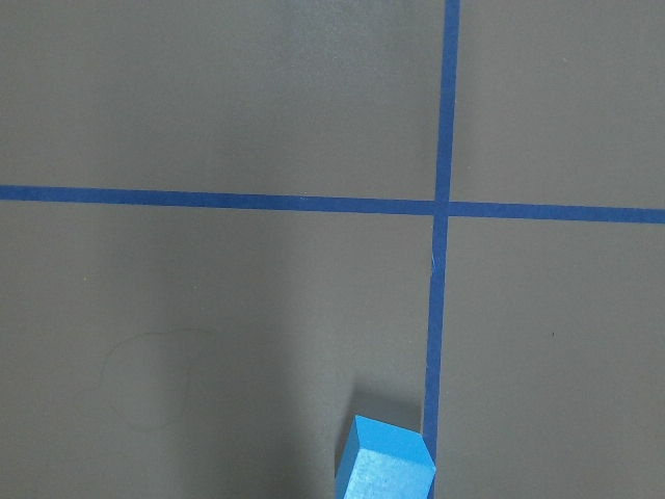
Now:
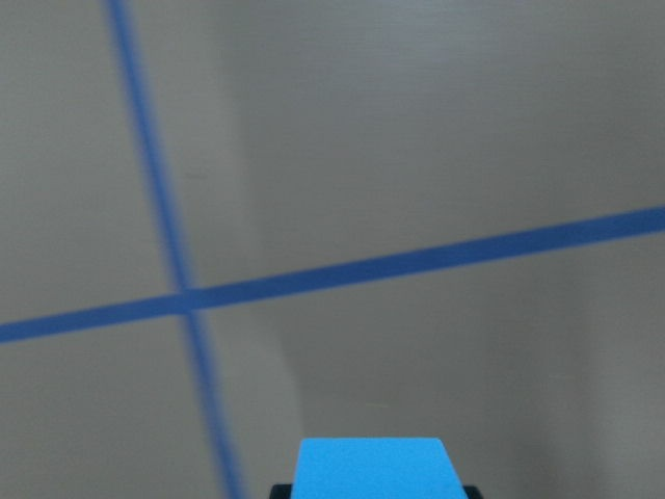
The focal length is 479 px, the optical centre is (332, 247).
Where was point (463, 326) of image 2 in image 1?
[5, 233]
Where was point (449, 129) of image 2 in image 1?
[20, 108]
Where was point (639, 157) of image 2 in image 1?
[123, 153]
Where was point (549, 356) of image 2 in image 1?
[52, 261]
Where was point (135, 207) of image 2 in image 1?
out of view
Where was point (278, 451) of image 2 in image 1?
out of view
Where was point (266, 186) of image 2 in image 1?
out of view
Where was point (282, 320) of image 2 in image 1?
out of view
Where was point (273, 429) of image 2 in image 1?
out of view
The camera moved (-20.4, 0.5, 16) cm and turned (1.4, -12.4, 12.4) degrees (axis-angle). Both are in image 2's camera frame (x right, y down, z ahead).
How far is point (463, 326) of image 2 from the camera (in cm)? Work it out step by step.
In image 1: (5, 233)
Lens distortion: small
With the camera's turn undone = (5, 233) rotated by (-1.4, 12.4, -12.4) degrees = (143, 298)
Parallax in x = 143 − 463 = -320 px
Pixels from centre = 143 − 332 = -189 px
Depth = (focal length × move right − pixels from centre × move ahead) / parallax = (479 × (-20.4) − (-189) × 16) / (-320) = (-9771.6 − (-3024)) / (-320) = -6747.6 / (-320) = 21.1 cm
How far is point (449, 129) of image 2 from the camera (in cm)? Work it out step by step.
In image 1: (20, 108)
Lens distortion: small
With the camera's turn undone = (20, 108) rotated by (-1.4, 12.4, -12.4) degrees = (134, 187)
Parallax in x = 134 − 449 = -315 px
Pixels from centre = 134 − 332 = -198 px
Depth = (focal length × move right − pixels from centre × move ahead) / parallax = (479 × (-20.4) − (-198) × 16) / (-315) = (-9771.6 − (-3168)) / (-315) = -6603.6 / (-315) = 21.0 cm
